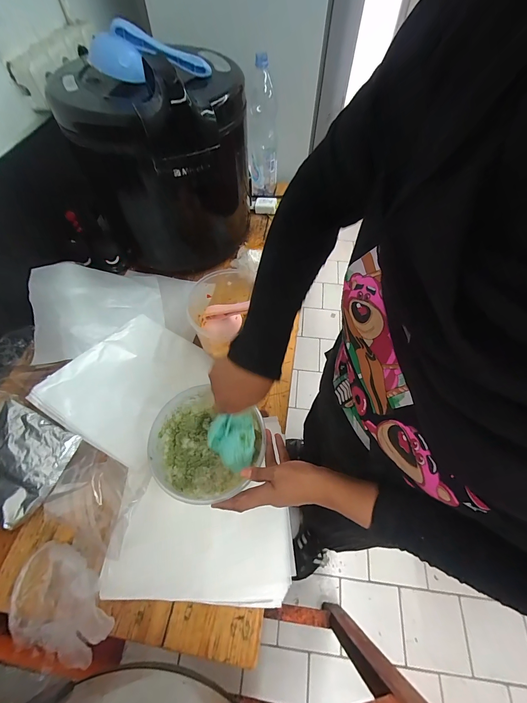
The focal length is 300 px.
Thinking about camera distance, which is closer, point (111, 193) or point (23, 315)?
point (23, 315)

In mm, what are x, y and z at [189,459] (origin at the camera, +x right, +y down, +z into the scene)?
(-128, 188, 514)

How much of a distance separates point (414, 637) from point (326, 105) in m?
1.628

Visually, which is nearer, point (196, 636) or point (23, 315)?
point (196, 636)

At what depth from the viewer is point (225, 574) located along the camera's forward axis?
44.6 centimetres

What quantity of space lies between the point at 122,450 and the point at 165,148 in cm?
53.2

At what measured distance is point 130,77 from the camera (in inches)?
20.65

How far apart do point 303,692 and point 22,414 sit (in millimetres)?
1047

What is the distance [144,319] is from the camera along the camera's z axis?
679mm

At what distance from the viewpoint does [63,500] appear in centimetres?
46.3

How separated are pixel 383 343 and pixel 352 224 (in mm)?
187

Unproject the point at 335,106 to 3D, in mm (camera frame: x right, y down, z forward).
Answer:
(214, -732, 885)

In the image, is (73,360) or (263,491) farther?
(73,360)

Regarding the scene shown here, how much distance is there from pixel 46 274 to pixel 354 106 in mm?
653

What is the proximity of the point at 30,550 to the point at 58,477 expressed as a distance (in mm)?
109

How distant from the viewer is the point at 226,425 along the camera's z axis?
45.3 centimetres

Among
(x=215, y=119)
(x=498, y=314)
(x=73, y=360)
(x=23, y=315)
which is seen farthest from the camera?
(x=23, y=315)

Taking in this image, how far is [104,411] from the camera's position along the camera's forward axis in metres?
0.549

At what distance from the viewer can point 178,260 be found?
0.774m

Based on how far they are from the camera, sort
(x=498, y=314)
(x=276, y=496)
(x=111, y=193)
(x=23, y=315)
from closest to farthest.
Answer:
(x=498, y=314)
(x=276, y=496)
(x=23, y=315)
(x=111, y=193)

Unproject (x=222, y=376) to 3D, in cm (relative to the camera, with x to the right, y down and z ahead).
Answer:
(-5.0, 3.2, 36.8)

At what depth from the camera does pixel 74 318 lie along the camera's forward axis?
61.4 cm

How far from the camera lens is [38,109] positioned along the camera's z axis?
0.636 metres
